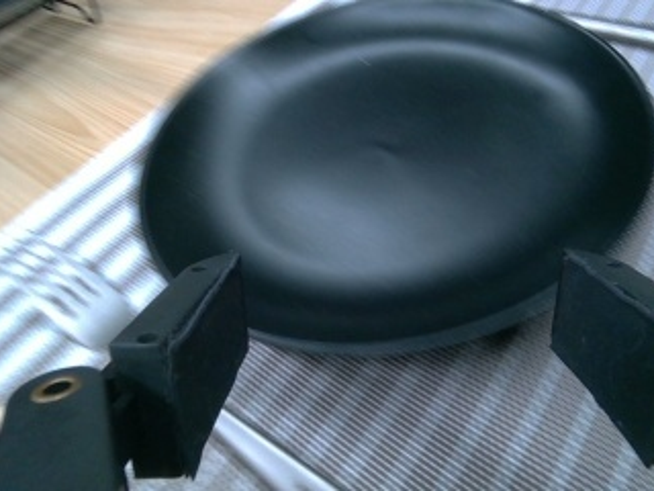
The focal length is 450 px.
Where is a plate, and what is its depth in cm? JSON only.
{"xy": [409, 146], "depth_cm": 21.8}
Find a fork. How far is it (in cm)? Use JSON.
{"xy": [84, 305], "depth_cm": 19.4}
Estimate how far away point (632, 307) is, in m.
0.073
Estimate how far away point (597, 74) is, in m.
0.202
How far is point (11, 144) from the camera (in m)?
0.285
